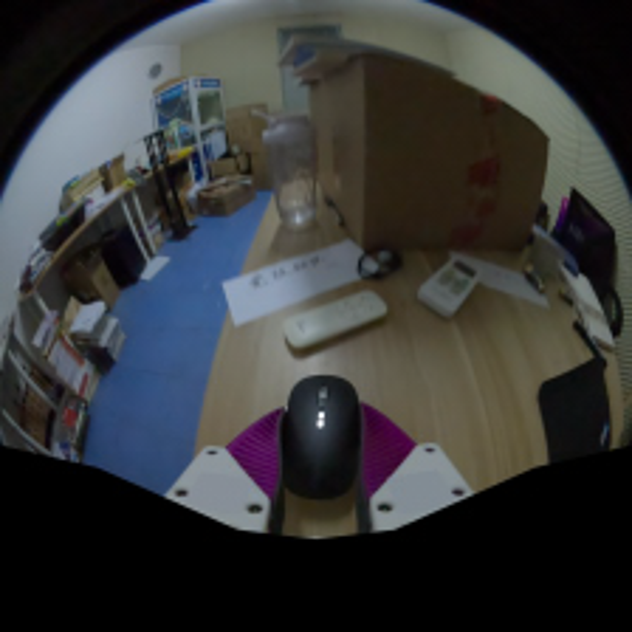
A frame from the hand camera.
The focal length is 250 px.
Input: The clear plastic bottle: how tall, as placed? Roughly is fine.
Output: roughly 0.20 meters
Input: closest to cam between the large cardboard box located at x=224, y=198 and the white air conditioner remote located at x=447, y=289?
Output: the white air conditioner remote
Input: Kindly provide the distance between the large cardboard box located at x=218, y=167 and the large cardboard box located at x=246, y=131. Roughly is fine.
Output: roughly 0.56 meters
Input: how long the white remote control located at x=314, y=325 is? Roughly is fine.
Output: roughly 0.12 meters
